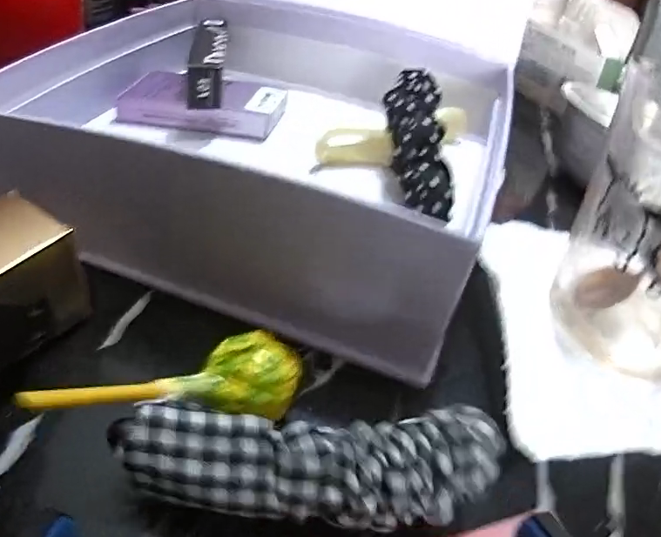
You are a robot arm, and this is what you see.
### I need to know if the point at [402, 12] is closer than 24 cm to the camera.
No

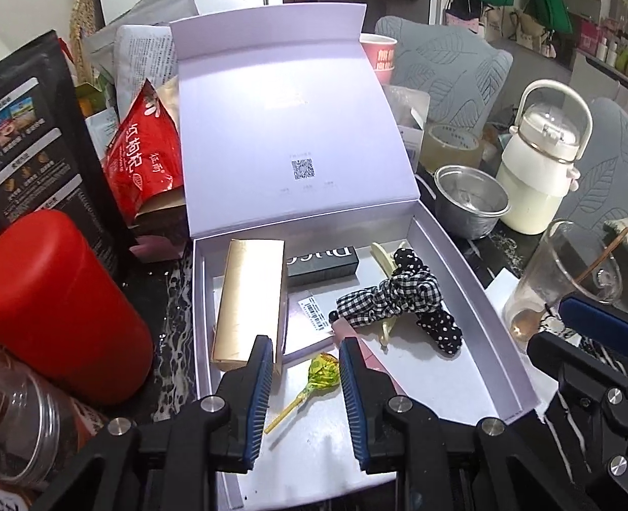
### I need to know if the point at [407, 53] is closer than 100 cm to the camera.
Yes

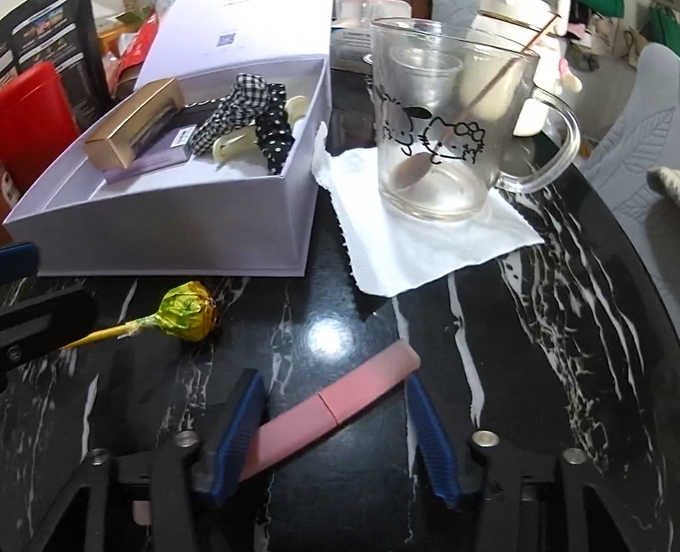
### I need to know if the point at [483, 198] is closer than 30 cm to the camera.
Yes

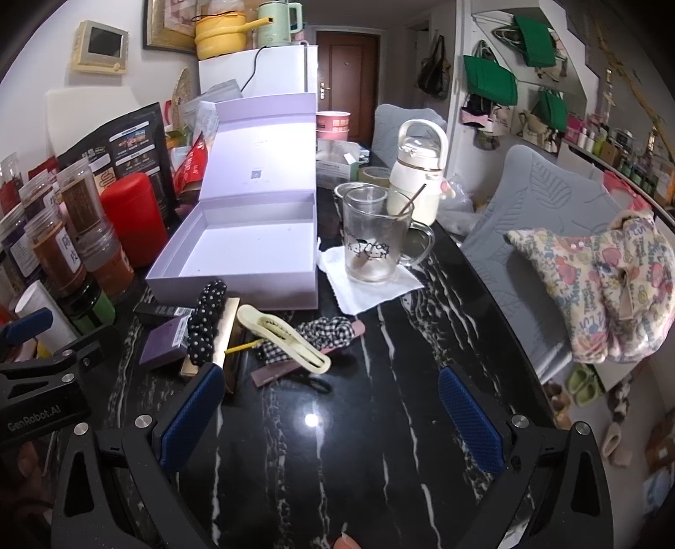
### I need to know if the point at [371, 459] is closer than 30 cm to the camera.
Yes

